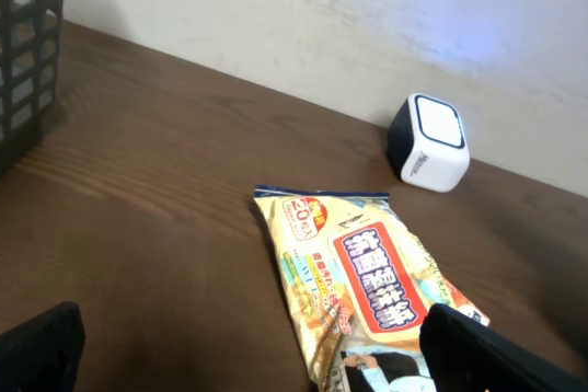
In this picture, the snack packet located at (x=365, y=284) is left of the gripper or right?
For the snack packet located at (x=365, y=284), it's right.
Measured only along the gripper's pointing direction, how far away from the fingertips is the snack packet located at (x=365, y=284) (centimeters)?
14.0 centimeters more.
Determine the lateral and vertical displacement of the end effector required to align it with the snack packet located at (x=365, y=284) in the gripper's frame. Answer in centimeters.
Shift 8.7 centimeters to the right and 10.3 centimeters down.
